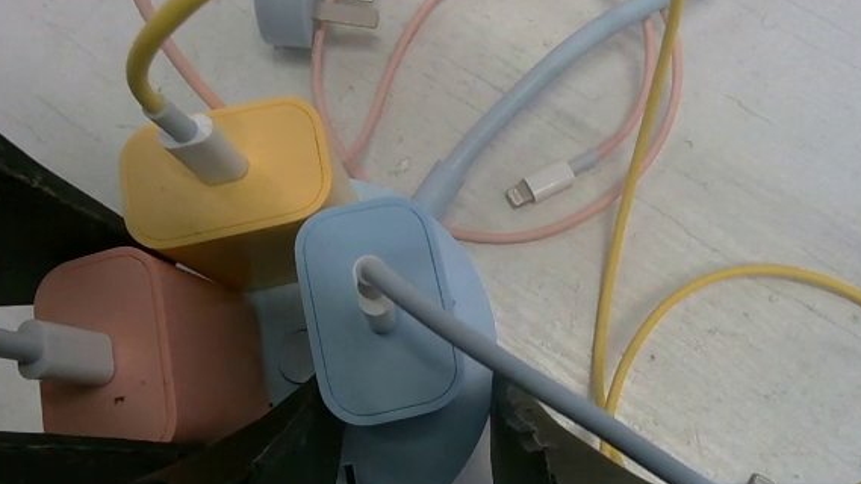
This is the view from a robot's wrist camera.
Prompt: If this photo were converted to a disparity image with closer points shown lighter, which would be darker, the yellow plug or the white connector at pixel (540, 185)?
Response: The white connector.

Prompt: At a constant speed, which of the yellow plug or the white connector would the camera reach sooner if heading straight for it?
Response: The yellow plug.

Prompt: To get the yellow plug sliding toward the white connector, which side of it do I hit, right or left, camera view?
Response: Left.

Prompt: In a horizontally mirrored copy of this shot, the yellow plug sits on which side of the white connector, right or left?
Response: Right.

